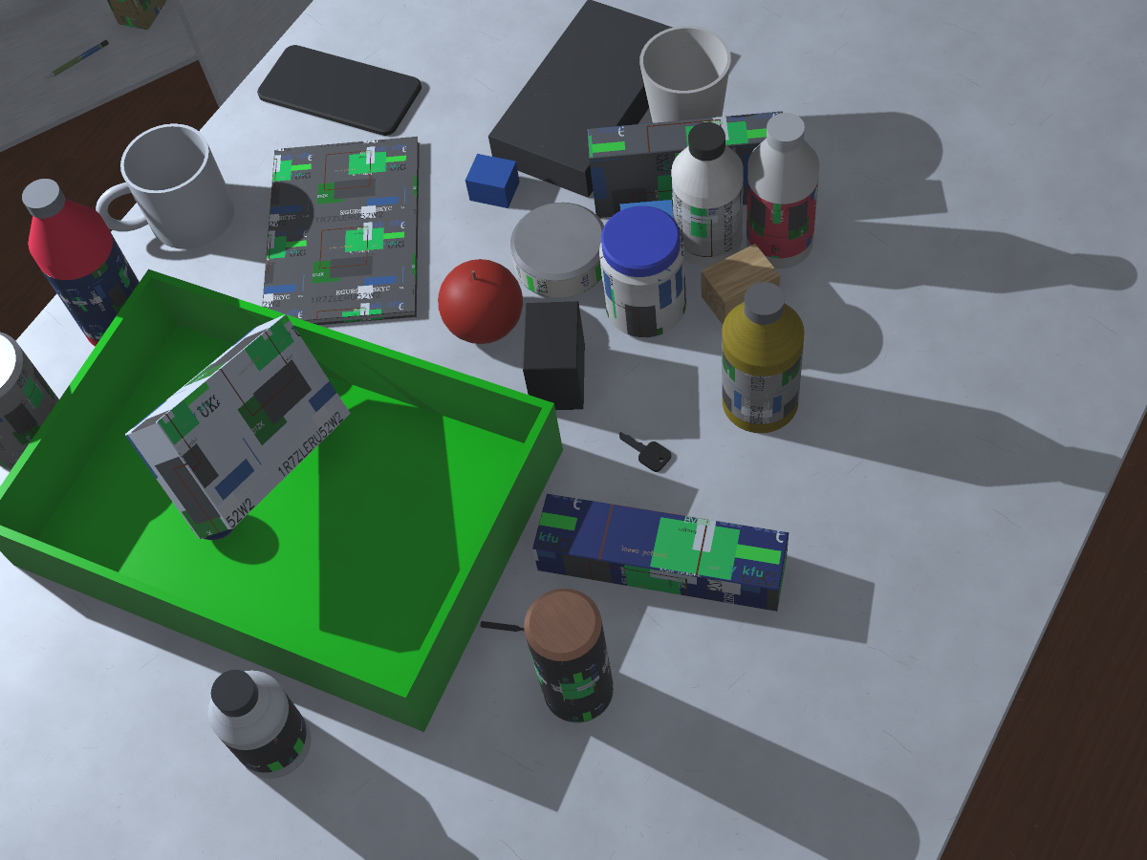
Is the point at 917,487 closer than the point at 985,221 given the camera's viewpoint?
Yes

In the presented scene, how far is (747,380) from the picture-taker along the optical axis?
1.160m

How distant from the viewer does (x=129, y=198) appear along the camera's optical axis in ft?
7.666

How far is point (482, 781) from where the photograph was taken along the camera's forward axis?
1099 millimetres

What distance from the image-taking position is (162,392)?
1.294m

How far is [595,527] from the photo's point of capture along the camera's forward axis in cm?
114.9

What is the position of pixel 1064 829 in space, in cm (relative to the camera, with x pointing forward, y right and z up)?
(173.0, 56.9, -46.3)

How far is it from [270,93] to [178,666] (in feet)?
1.927

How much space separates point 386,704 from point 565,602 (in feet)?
0.575

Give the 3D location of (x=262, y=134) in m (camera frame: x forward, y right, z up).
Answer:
(1.438, -0.300, 0.285)

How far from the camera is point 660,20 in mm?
1467

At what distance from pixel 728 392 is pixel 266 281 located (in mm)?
435

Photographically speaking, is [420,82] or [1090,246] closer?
[1090,246]

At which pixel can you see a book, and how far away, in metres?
(344,231), 1.357 metres

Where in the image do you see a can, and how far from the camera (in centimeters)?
(570, 655), 100.2 centimeters

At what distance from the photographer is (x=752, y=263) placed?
1265 millimetres

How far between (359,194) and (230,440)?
33.8 centimetres

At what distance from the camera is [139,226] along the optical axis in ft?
4.488
